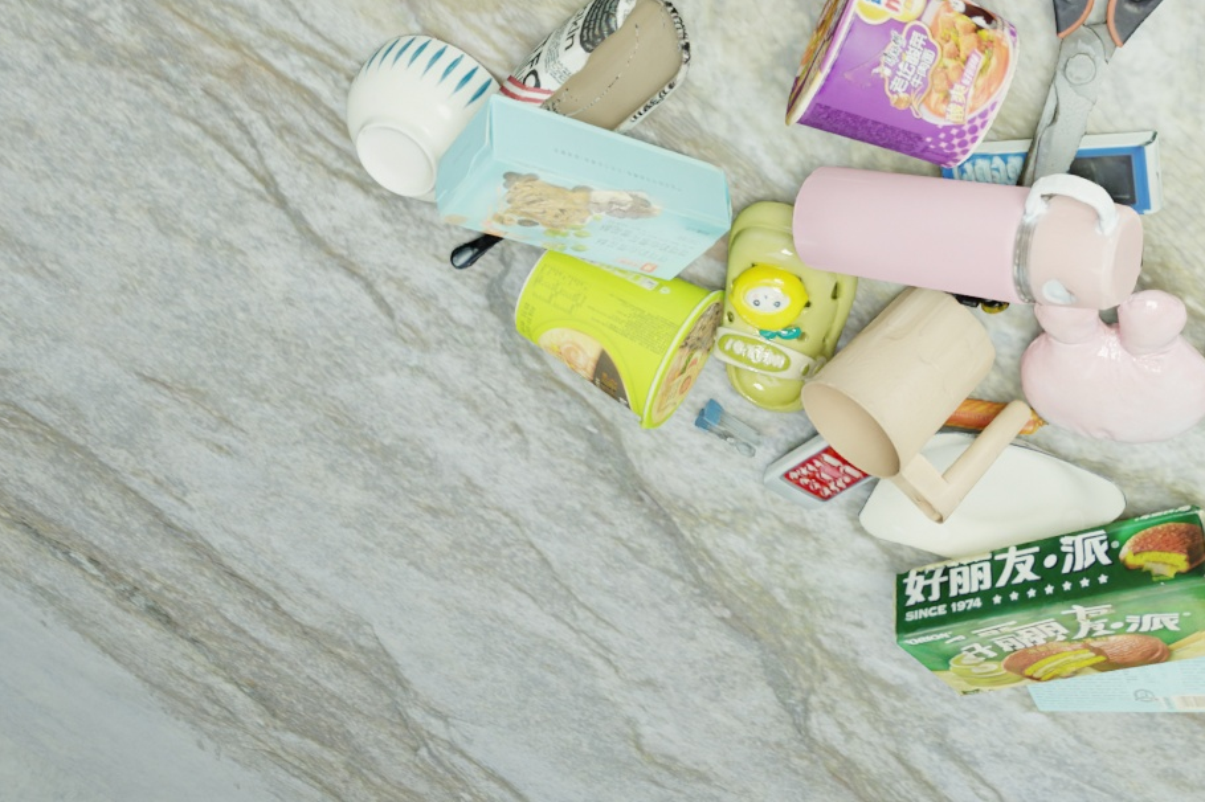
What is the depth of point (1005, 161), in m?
0.705
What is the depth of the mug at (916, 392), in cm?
79.0
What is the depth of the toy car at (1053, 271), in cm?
75.1
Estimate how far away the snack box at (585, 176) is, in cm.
76.9
